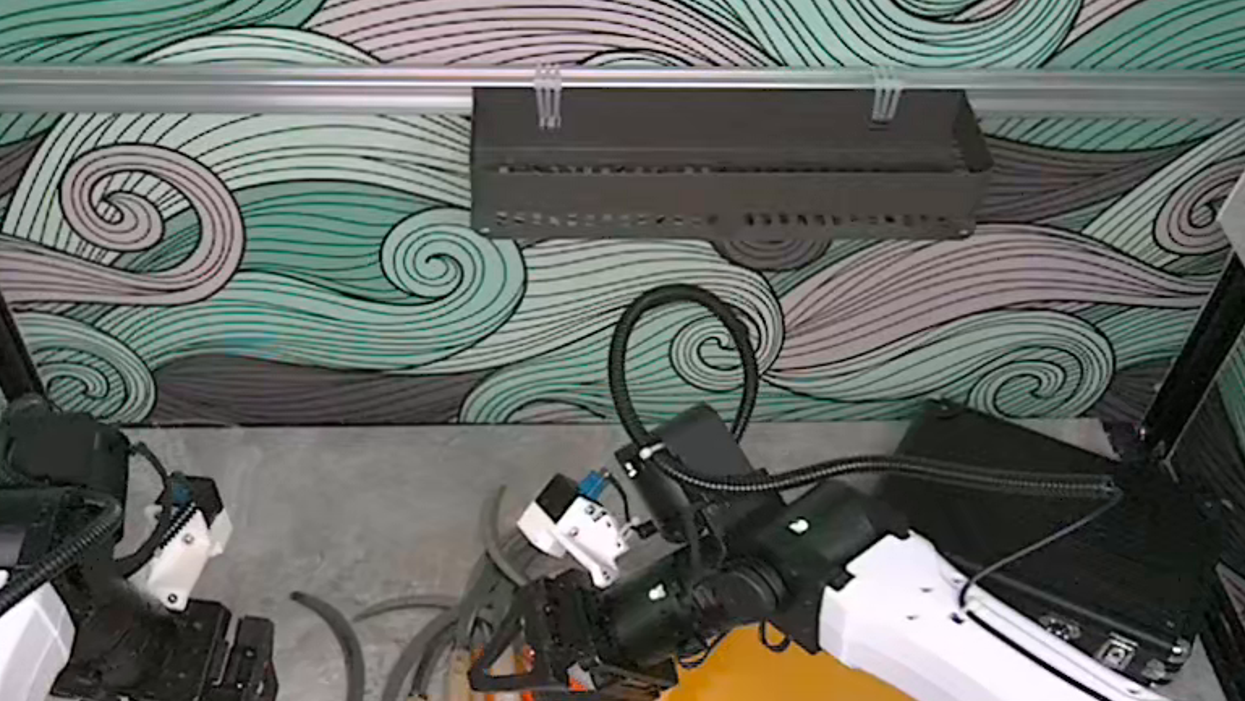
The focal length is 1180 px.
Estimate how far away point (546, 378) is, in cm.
122.7
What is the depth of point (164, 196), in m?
1.072
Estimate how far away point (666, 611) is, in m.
0.691
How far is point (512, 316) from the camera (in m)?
1.175
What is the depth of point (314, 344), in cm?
120.9
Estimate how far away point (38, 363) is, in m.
1.212
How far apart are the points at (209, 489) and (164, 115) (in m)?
0.432
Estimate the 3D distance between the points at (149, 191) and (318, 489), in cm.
32.2
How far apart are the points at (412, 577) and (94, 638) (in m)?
0.500
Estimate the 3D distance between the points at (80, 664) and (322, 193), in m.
0.572
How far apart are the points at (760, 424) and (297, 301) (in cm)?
50.0
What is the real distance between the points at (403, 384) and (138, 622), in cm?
60.2
